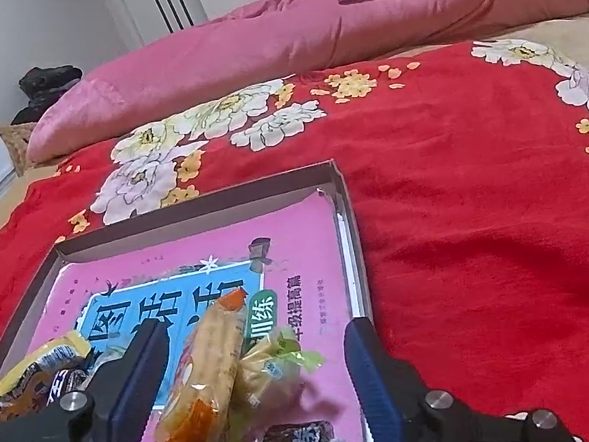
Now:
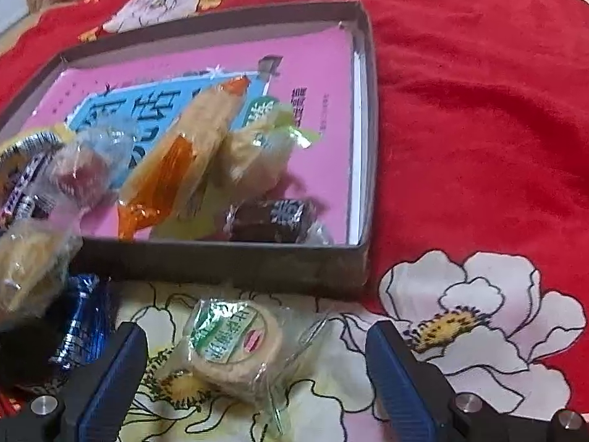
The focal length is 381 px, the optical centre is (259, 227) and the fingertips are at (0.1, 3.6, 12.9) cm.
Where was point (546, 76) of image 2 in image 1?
[527, 190]
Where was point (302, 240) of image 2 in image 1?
out of view
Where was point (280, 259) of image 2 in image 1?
out of view
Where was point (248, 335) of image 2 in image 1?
out of view
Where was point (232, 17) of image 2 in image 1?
[213, 200]
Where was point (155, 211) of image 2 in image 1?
out of view
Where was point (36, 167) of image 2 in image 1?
[61, 386]
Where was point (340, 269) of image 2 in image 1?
out of view
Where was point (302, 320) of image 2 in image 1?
out of view
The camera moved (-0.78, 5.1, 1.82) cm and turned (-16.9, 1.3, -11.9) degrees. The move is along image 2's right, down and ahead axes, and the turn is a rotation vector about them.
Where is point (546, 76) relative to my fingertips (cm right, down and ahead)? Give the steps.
Same point in image 1: (527, 190)
Lens distortion: too large to triangulate
Estimated depth ≈ 18.0 cm
Right of the camera ≈ 18.6 cm
Down from the camera ≈ -9.8 cm
From the fingertips = (right, down, depth) - fingertips = (18.6, -9.8, 18.0) - (0.1, 3.6, 12.9) = (18.5, -13.4, 5.1) cm
Would the fingertips close on that exact spot? no
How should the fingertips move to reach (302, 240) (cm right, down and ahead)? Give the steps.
Same point in image 1: out of view, so can't triangulate
Estimated depth ≈ 13.6 cm
Right of the camera = (x - centre x) * depth / focal length = (302 - 259) * 13.6 / 381 = 1.5 cm
Down from the camera = (y - centre y) * depth / focal length = (240 - 227) * 13.6 / 381 = 0.5 cm
From the fingertips = (right, down, depth) - fingertips = (1.5, 0.5, 13.6) - (0.1, 3.6, 12.9) = (1.4, -3.1, 0.7) cm
Would the fingertips close on that exact spot? no
